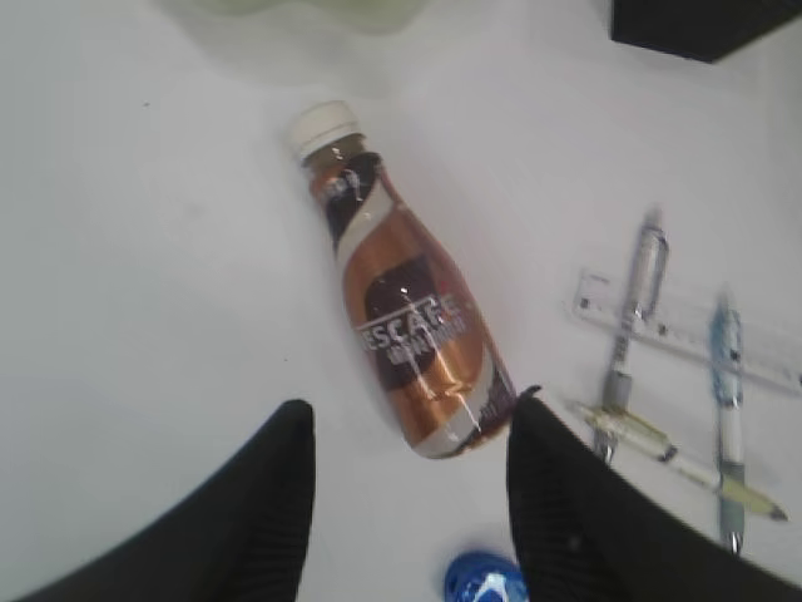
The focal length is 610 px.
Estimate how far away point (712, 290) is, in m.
0.359
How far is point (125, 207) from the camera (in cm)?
28.7
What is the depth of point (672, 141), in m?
0.357
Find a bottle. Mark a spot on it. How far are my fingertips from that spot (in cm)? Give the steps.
Where the fingertips would meet: at (412, 443), depth: about 12.0 cm
Bottle: at (416, 319), depth: about 26.2 cm
Forward = object depth - fingertip depth = 26.2 - 12.0 = 14.2 cm
Right of the fingertips: about 0.4 cm
Down from the fingertips: about -1.5 cm
Distance = sqrt(forward^2 + right^2 + down^2) = sqrt(14.2^2 + 0.4^2 + (-1.5)^2) = 14.3 cm
